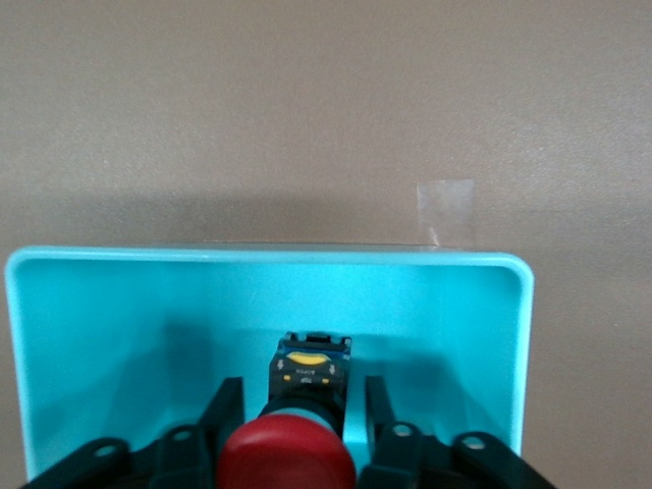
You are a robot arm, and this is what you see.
up or down, tool frame, gripper line to the yellow button at pixel (304, 359), how far
Answer in meters.
Answer: up: 0.025
The yellow button at pixel (304, 359) is how far from the camera in meters?
Answer: 0.141
how far from the red button at pixel (277, 450) are the gripper tips right now
Answer in meters.
Answer: 0.063
